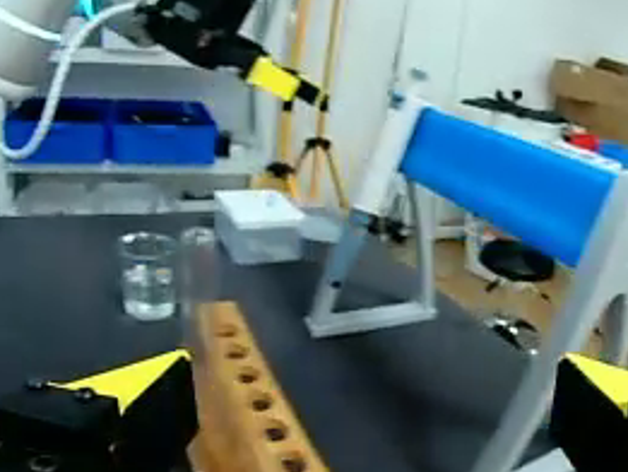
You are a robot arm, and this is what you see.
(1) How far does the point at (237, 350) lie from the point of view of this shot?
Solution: 0.397 m
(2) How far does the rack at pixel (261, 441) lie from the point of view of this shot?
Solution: 0.301 m
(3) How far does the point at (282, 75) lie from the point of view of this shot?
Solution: 0.427 m
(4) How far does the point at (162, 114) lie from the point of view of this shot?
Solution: 2.188 m
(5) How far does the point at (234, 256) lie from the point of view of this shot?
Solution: 0.722 m
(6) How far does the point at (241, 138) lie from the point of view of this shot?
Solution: 2.474 m
